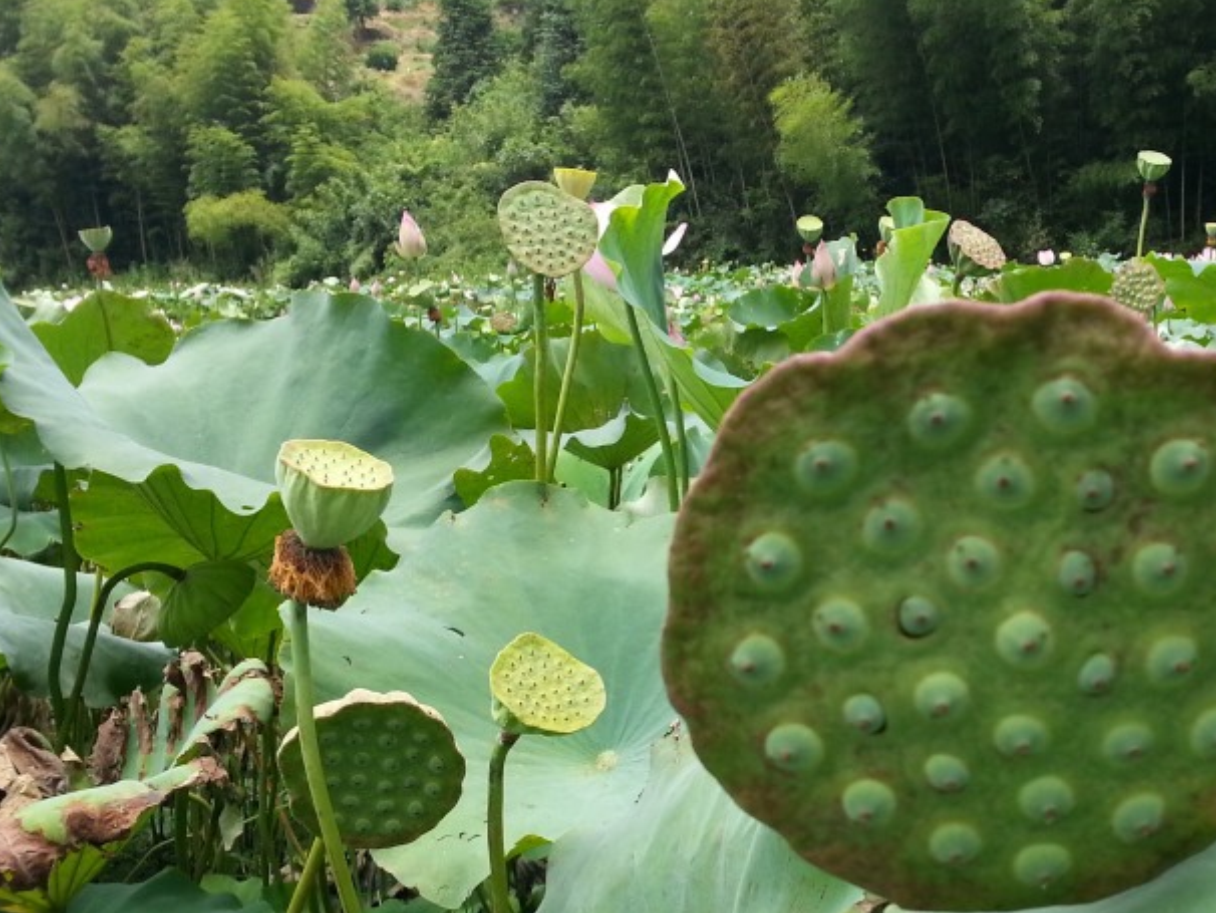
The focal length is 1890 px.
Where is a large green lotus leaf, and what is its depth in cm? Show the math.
Position in the image: (253, 410)
Edges: (11, 410), (504, 414)
Apparent size = √((504 - 11)² + (414 - 410)²) = 493 px
Real size ≈ 45.3 cm
Distance from the camera = focal length × real size / apparent size = 1890 × 45.3 / 493 = 173.7 cm
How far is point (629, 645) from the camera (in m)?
1.401
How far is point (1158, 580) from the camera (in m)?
0.571
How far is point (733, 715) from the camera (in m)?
0.588
